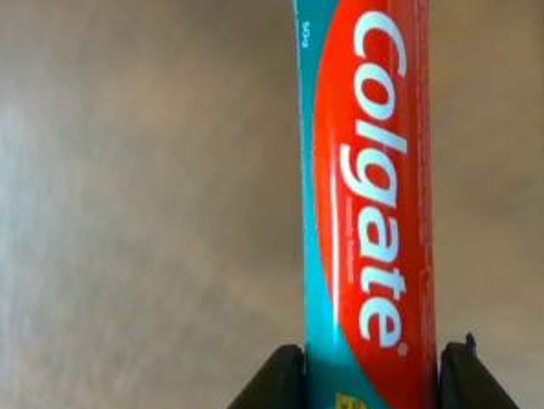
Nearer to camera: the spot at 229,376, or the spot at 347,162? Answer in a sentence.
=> The nearer one is the spot at 347,162.
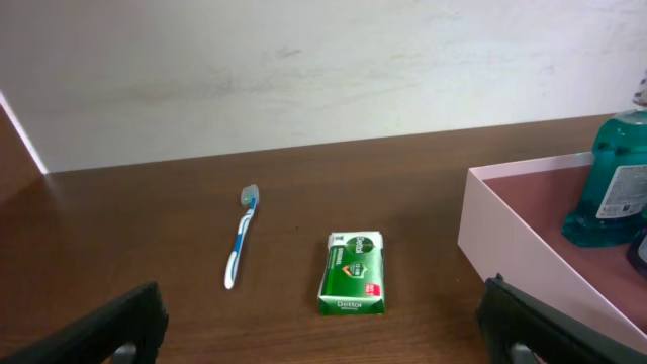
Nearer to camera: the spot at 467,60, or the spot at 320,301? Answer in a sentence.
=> The nearer one is the spot at 320,301.
